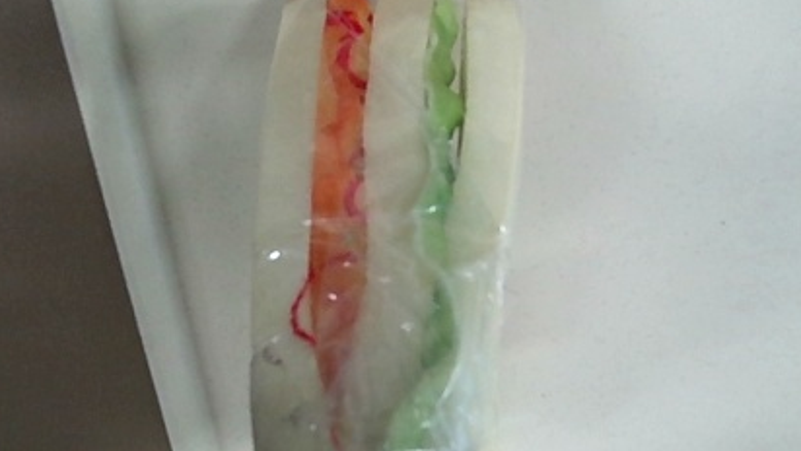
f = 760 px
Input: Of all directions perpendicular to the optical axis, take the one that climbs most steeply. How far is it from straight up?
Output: ~67°
